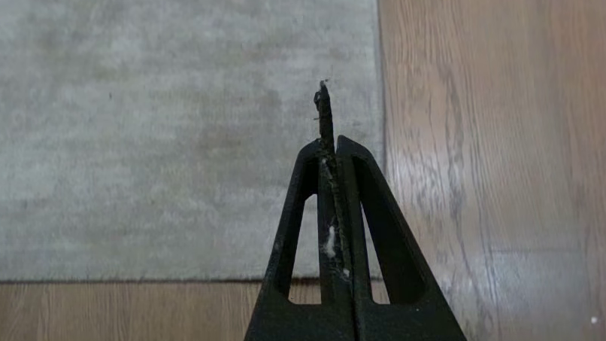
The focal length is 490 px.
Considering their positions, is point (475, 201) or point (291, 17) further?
point (291, 17)

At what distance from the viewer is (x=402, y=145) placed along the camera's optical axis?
739 mm

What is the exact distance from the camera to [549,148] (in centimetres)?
73.7

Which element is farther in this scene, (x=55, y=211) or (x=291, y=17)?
(x=291, y=17)

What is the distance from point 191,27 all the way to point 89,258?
39.1 centimetres

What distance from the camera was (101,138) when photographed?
2.406 ft

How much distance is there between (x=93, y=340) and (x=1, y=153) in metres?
0.317

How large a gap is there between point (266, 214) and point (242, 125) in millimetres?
144

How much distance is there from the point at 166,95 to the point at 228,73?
0.335 ft

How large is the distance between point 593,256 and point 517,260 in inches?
4.22

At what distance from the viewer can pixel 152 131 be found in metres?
0.736

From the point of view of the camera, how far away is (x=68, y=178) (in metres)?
0.715

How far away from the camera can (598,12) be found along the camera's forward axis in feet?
2.656

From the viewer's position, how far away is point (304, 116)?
0.737m

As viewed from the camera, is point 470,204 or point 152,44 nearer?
point 470,204

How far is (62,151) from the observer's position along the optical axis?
727 mm

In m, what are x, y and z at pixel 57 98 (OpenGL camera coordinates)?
(-0.382, 0.111, -0.753)

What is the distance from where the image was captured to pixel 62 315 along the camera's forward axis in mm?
663

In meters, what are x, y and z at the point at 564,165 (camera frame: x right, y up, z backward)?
(0.386, 0.006, -0.729)

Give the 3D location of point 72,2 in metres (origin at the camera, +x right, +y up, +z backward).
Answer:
(-0.381, 0.277, -0.802)

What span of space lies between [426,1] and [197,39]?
38.0 cm
